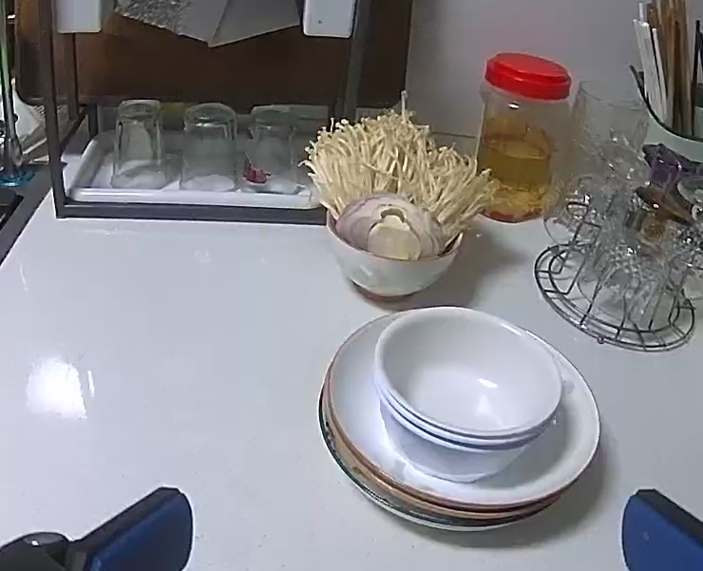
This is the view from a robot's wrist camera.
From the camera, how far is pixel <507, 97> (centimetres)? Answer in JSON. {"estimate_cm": 71.4}
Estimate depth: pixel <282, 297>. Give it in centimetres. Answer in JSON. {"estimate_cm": 61.6}
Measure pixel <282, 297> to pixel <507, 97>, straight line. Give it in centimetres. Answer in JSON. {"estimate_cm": 31.8}
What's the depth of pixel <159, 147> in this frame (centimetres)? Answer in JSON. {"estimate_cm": 73.1}
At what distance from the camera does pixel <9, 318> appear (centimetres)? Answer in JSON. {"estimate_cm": 55.5}
